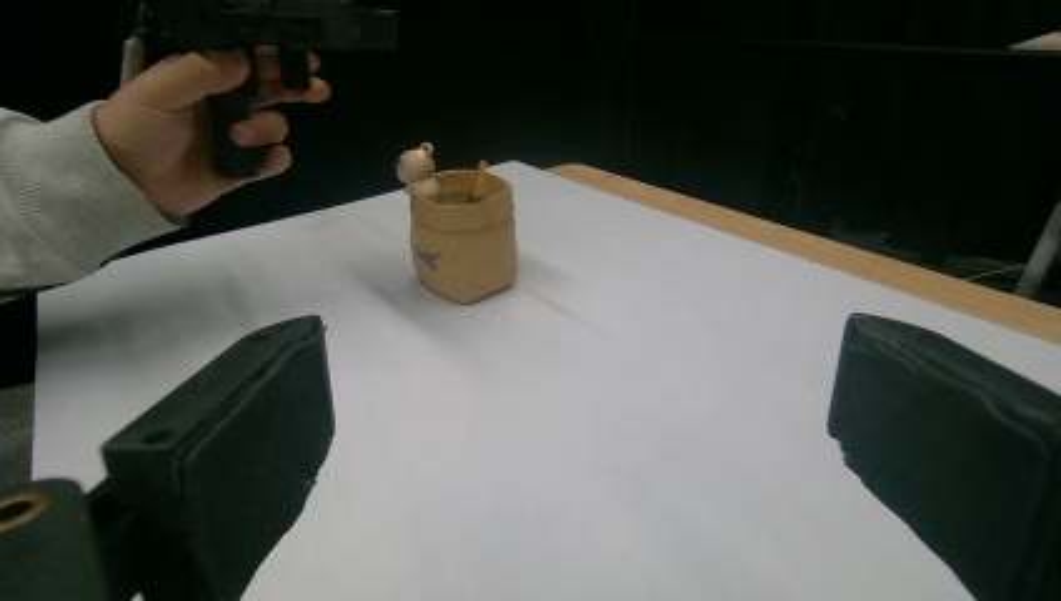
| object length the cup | 4.1 inches. |
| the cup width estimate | 2.8 inches. |
